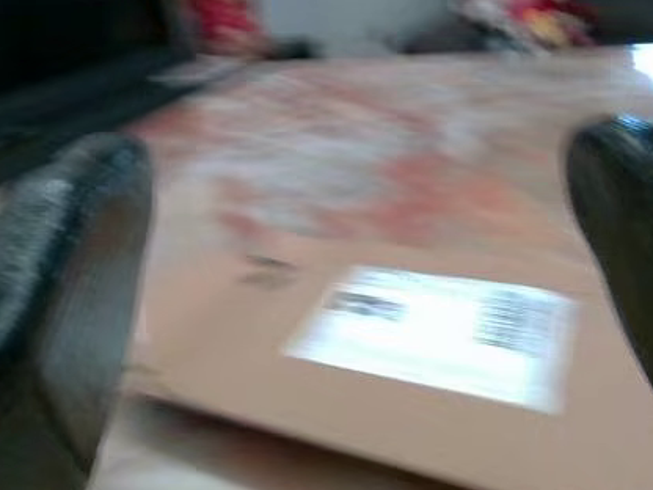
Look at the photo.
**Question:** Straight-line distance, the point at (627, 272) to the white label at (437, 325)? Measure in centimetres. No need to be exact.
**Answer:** That's roughly 22 cm.

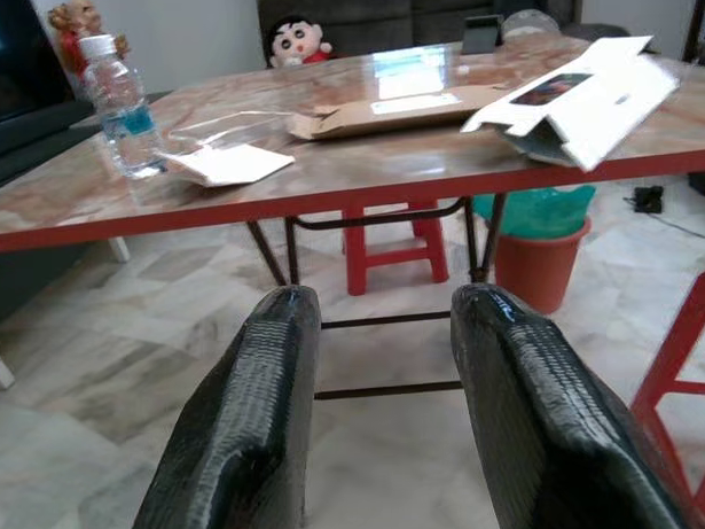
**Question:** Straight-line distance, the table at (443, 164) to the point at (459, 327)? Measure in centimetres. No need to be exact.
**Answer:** That's roughly 33 cm.

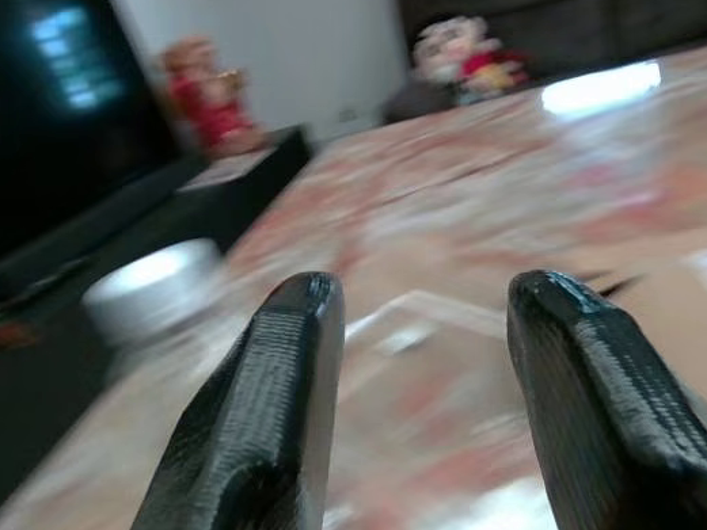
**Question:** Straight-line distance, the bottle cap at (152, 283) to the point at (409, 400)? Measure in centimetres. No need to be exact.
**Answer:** That's roughly 17 cm.

